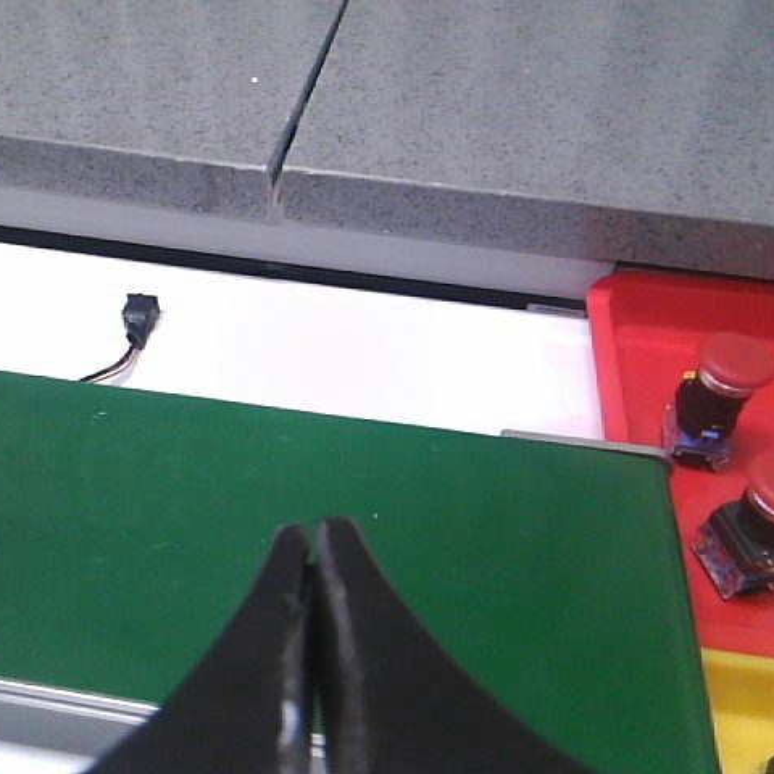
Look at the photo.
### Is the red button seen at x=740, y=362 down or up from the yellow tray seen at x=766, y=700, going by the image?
up

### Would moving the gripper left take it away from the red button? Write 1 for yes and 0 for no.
1

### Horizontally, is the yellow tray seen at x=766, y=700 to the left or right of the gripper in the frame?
right

